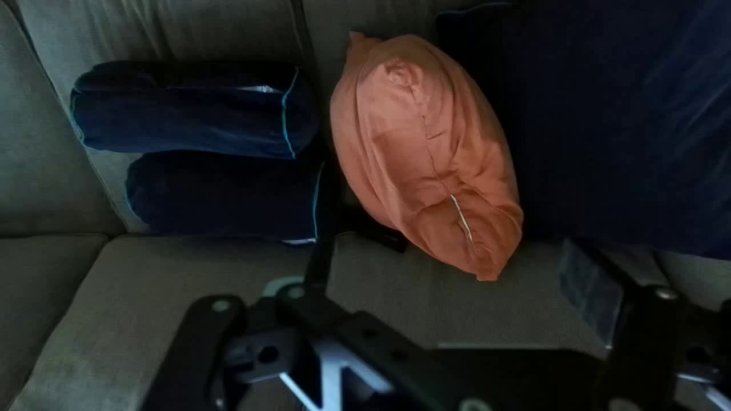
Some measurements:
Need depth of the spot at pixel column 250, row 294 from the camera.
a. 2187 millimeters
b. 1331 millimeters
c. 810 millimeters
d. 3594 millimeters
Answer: c.
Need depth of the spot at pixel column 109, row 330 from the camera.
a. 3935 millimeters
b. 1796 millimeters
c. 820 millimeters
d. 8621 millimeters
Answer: c.
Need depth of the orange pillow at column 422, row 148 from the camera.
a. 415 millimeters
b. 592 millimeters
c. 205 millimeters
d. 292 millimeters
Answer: b.
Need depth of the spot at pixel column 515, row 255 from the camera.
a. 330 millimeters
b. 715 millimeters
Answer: b.
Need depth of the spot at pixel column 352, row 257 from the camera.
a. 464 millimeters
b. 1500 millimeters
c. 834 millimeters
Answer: c.
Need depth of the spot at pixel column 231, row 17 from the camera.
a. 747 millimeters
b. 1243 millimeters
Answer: a.
